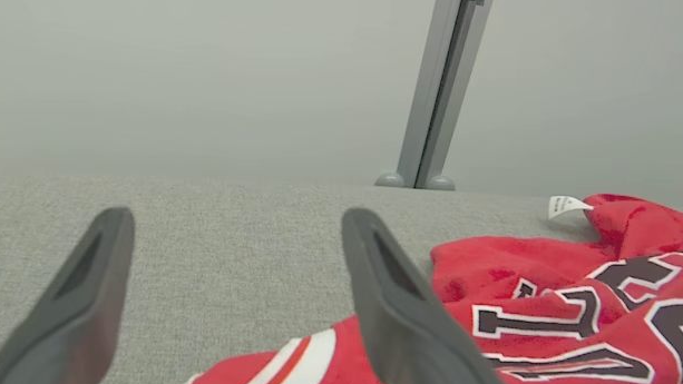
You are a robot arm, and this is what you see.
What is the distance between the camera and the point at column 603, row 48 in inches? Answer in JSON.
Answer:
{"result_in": 28.2}
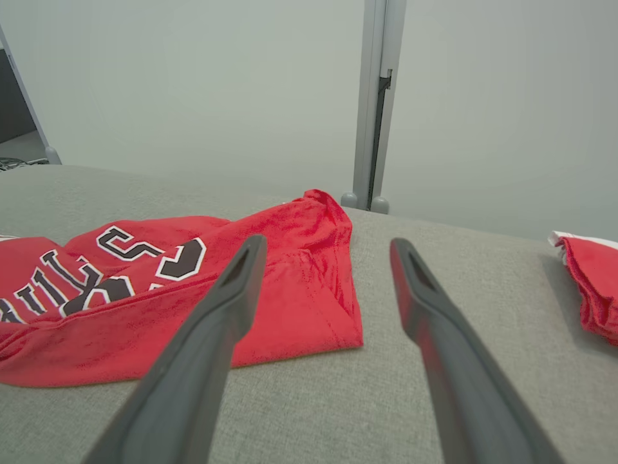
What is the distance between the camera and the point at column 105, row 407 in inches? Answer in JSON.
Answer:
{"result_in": 7.9}
